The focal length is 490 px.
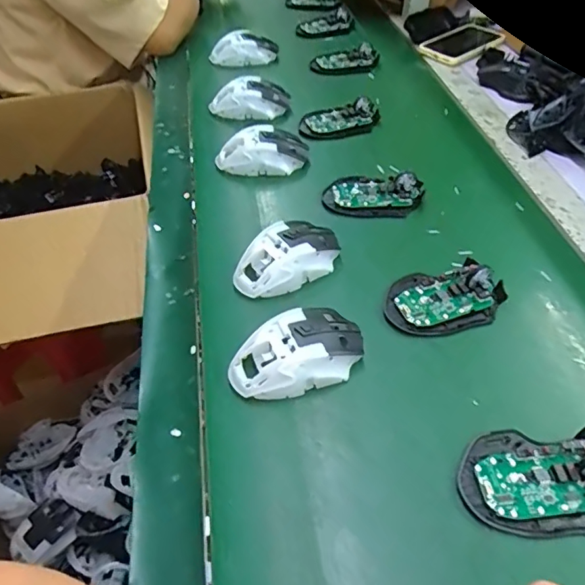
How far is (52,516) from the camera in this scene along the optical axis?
68.7cm

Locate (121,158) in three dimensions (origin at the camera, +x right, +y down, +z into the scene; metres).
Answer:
(-0.372, -0.293, 1.075)

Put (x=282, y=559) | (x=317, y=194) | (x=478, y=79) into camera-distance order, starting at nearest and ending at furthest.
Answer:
1. (x=282, y=559)
2. (x=317, y=194)
3. (x=478, y=79)

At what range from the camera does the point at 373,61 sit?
0.82 metres

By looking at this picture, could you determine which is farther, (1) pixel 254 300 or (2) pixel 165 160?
(2) pixel 165 160

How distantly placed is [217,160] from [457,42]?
65.2 centimetres

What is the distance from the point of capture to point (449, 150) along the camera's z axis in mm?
657

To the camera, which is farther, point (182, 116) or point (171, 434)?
point (182, 116)

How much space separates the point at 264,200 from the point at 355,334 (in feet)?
0.75

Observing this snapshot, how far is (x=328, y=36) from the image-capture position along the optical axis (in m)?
0.92

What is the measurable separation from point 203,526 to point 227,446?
0.06m

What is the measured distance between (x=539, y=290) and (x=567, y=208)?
6.15 inches

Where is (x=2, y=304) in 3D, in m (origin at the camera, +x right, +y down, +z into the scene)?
(-0.687, 0.029, 1.170)

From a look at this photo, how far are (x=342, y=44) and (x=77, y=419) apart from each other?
2.722ft

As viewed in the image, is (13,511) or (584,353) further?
(13,511)

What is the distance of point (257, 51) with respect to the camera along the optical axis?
2.695 ft

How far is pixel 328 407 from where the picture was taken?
406 mm

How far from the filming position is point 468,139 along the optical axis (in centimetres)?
67.5

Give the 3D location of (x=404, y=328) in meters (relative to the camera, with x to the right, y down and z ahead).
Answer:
(0.103, 0.033, 0.454)

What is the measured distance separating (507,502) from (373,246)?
0.917 feet

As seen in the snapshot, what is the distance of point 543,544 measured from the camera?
1.088ft

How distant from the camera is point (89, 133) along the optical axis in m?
0.96

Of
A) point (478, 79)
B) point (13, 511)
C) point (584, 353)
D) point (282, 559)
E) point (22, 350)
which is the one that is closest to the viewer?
point (282, 559)
